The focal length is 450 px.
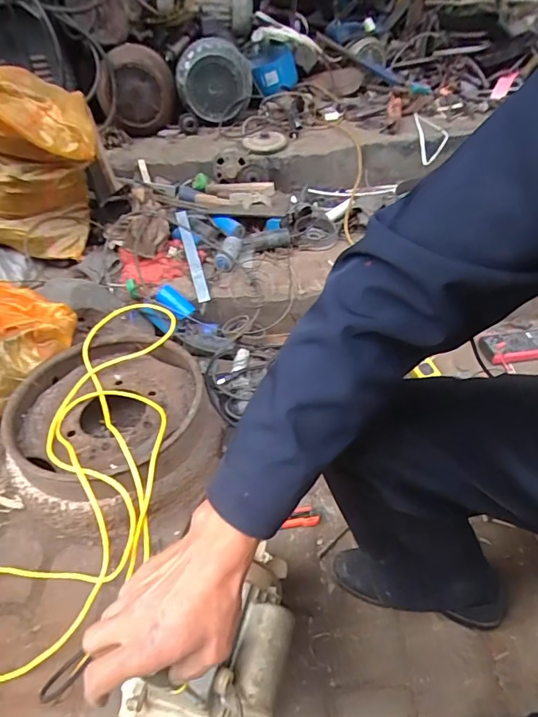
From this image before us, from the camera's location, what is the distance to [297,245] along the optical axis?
1.29 metres

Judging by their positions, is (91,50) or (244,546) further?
(91,50)

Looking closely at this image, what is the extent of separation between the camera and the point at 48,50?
1719 mm

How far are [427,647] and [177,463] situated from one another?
0.52 metres

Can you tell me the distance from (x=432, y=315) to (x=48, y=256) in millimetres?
1261

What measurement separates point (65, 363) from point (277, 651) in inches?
30.80

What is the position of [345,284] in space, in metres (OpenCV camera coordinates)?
(0.056, -0.054, 0.328)

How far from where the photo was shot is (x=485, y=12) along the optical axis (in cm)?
169.8

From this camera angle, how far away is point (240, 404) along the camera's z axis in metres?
1.05

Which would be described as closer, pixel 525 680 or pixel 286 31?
pixel 525 680

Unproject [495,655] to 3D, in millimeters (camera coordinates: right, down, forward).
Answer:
(352, 461, 700)

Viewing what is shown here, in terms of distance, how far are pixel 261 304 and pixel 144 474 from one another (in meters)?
0.56

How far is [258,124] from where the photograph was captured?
5.142 feet

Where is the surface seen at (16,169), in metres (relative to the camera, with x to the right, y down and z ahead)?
(-0.654, -0.490, 1.166)

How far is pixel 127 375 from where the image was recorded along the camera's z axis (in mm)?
1052

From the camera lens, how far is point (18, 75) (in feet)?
3.83

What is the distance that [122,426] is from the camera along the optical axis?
1.08 metres

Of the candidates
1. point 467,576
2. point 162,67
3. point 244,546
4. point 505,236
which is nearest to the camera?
point 505,236

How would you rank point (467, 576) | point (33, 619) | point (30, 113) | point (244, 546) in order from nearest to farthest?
point (244, 546), point (467, 576), point (33, 619), point (30, 113)

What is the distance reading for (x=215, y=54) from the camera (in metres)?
1.53

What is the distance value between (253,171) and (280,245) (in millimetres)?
331

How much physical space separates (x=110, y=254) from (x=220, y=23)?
0.99 m

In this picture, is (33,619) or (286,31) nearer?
(33,619)
